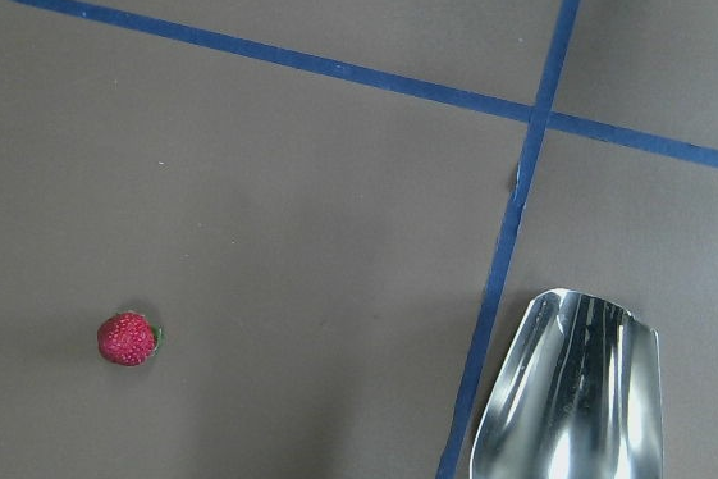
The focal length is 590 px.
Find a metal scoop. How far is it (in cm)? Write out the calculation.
Position in the image: (567, 442)
Edge pixels: (476, 429), (663, 429)
Size in the image = 663 - 476 = 187 px
Real size: about 10.1 cm
Distance from the camera = focal length * real size / size in the image = 590 * 10.1 / 187 = 31.9 cm
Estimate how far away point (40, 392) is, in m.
0.367
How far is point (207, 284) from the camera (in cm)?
36.1
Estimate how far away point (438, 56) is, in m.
0.354
